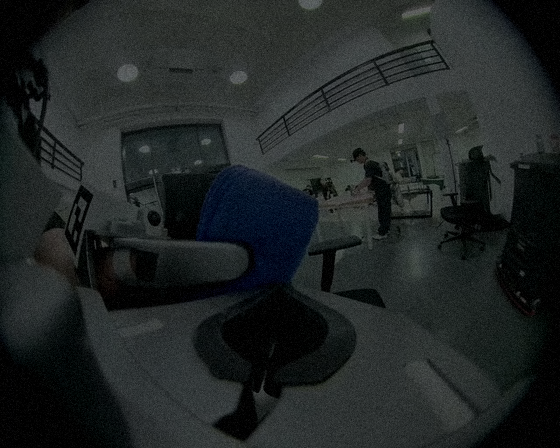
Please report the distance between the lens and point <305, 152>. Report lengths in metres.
4.47 m

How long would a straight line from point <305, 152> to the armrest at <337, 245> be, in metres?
4.69 m

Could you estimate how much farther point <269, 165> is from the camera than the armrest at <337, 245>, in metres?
4.45 m

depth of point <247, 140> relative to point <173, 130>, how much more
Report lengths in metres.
1.43 m

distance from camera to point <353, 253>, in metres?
1.82 m

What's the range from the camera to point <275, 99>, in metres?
3.76 m

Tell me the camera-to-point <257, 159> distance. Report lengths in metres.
4.96 m

